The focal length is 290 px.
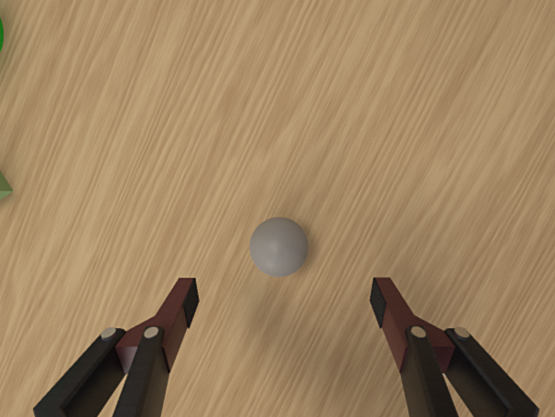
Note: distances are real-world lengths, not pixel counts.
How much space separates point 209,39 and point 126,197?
13.0 cm

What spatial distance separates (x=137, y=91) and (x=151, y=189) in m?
0.072

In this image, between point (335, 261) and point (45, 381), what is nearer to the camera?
point (335, 261)

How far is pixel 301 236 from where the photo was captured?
18.2cm

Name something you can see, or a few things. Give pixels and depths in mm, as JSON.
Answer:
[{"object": "ball", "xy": [278, 246], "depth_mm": 173}]

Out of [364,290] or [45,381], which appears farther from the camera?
[45,381]

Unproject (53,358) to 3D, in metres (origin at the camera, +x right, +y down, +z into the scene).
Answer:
(-0.178, 0.119, 0.232)

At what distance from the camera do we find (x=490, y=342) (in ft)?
0.686

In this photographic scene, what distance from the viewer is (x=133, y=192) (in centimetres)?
21.7

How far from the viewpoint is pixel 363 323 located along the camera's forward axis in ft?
0.702

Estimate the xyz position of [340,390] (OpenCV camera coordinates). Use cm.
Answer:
(4.8, 13.9, 21.9)

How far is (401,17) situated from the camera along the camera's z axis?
195mm

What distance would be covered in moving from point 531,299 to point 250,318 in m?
0.205

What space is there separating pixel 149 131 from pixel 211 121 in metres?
0.047

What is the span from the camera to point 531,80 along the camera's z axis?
0.632 feet

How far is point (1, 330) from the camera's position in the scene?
23.3 centimetres

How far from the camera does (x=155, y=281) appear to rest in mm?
222
